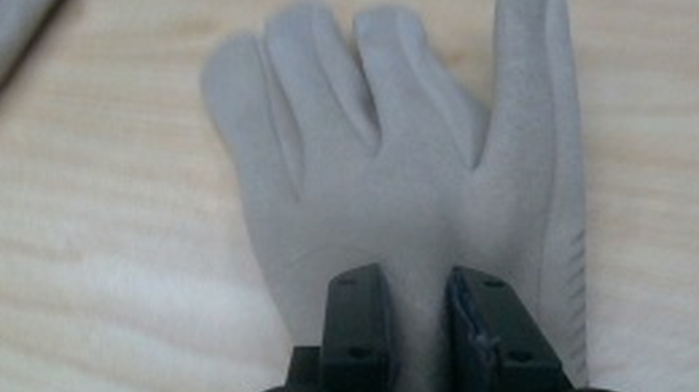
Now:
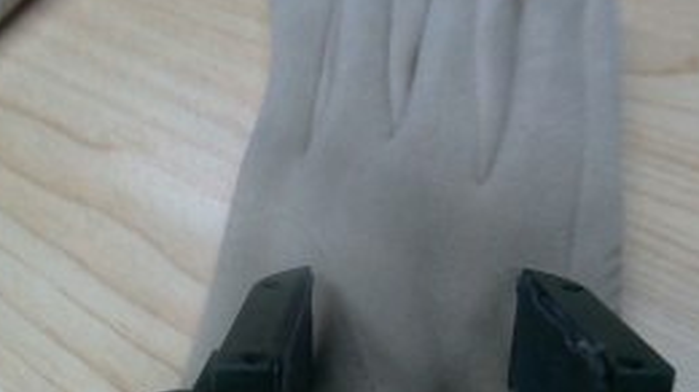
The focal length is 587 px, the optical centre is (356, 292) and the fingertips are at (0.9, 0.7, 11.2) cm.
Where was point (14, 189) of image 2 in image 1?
out of view
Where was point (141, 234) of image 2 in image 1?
[134, 326]
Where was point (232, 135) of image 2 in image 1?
[194, 216]
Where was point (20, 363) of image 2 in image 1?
out of view
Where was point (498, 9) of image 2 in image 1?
[421, 52]
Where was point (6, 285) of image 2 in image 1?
out of view
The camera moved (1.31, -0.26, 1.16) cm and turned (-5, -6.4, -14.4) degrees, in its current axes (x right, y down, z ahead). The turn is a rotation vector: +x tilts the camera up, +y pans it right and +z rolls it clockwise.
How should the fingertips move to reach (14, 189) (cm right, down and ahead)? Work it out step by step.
Same point in image 1: out of view, so can't triangulate
Estimated depth ≈ 14.3 cm
Right of the camera = (x - centre x) * depth / focal length = (14 - 356) * 14.3 / 587 = -8.3 cm
Down from the camera = (y - centre y) * depth / focal length = (189 - 292) * 14.3 / 587 = -2.5 cm
From the fingertips = (right, down, depth) - fingertips = (-8.3, -2.5, 14.3) - (0.9, 0.7, 11.2) = (-9.2, -3.2, 3.1) cm
If I closed now, would that point be between the fingertips? no
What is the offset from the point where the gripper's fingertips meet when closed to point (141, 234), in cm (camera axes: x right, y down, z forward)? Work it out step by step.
Same point in image 1: (134, 326)
Lens distortion: small
With the camera's turn undone = (134, 326) rotated by (5, 6.4, 14.4) degrees = (210, 228)
Shift in x = 210 - 141 = 69 px
Pixels from centre = 210 - 356 = -146 px
Depth = (focal length * move right - pixels from centre * move ahead) / shift = (587 * 1.31 - (-146) * 1.16) / 69 = (768.97 - (-169.36)) / 69 = 938.33 / 69 = 13.6 cm
Right of the camera = (x - centre x) * depth / focal length = (141 - 356) * 13.6 / 587 = -5.0 cm
Down from the camera = (y - centre y) * depth / focal length = (234 - 292) * 13.6 / 587 = -1.3 cm
From the fingertips = (right, down, depth) - fingertips = (-5.0, -1.3, 13.6) - (0.9, 0.7, 11.2) = (-5.9, -2.0, 2.4) cm
If I closed now, would that point be between the fingertips? no
